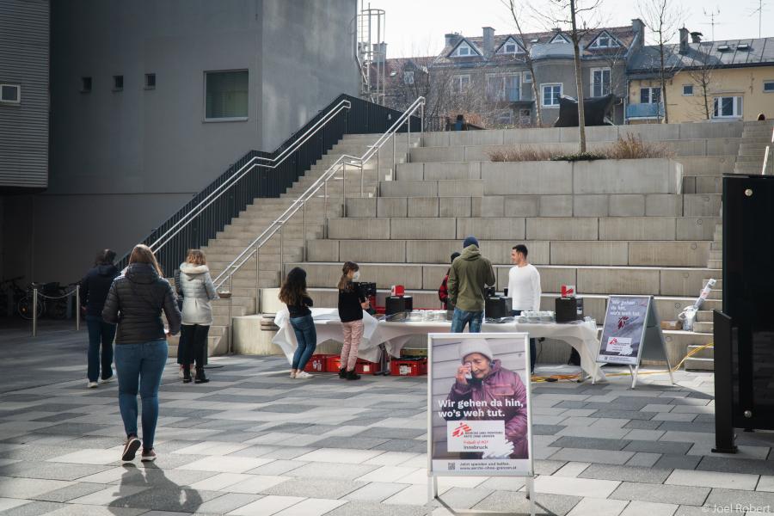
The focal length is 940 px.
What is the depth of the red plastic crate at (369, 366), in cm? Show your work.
Endpoints: (355, 365), (380, 370)
Physical size ≈ 38.2 cm
Apparent size = √((380 - 355)² + (370 - 365)²) = 25 px
Distance from the camera = focal length × physical size / apparent size = 940 × 38.2 / 25 = 1436.3 cm
